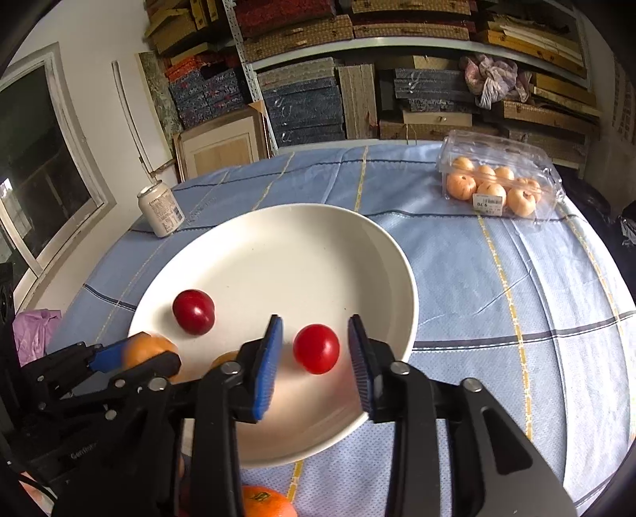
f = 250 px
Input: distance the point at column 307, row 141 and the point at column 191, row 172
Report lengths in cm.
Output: 72.8 centimeters
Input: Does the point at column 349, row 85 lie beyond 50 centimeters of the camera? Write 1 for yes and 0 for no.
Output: 1
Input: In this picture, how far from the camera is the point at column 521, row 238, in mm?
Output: 203 millimeters
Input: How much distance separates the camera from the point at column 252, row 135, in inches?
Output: 43.5 inches
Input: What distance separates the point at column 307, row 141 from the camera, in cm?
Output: 119.4 centimeters
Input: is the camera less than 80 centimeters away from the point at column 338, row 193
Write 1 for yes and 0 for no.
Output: 1
